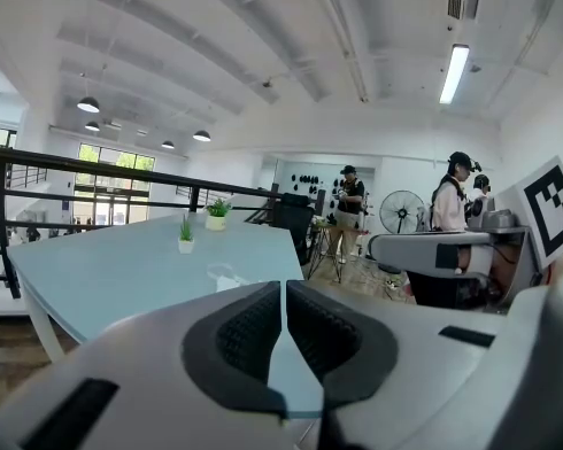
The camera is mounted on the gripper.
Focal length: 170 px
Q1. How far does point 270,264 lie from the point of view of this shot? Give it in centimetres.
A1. approximately 64.7 centimetres

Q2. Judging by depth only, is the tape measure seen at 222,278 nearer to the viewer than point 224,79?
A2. yep

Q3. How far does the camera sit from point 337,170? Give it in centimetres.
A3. approximately 535.1 centimetres

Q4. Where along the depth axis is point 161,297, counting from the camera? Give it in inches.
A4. approximately 12.9 inches

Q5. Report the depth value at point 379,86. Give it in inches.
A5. approximately 102.1 inches

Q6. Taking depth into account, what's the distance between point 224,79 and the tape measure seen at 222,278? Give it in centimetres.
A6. approximately 501.2 centimetres

